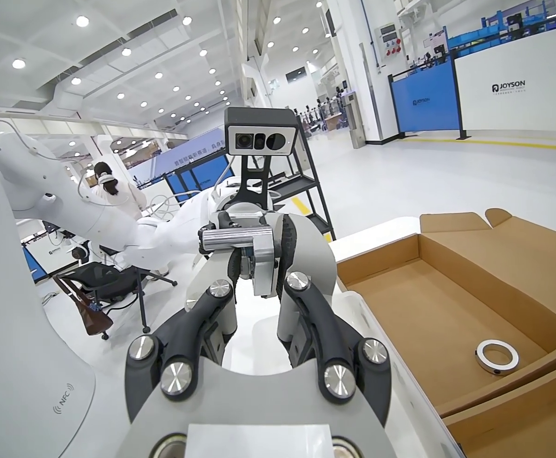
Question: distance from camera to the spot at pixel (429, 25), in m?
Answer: It's 3.50 meters away.

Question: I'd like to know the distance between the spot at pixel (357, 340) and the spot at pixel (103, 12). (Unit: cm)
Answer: Roughly 476 centimeters.

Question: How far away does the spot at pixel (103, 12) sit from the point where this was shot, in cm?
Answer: It's roughly 275 centimeters from the lens.

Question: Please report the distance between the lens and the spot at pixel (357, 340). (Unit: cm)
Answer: Maybe 8 centimeters.

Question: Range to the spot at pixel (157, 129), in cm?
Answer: Maybe 560 centimeters.

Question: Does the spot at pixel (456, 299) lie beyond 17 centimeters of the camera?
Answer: yes

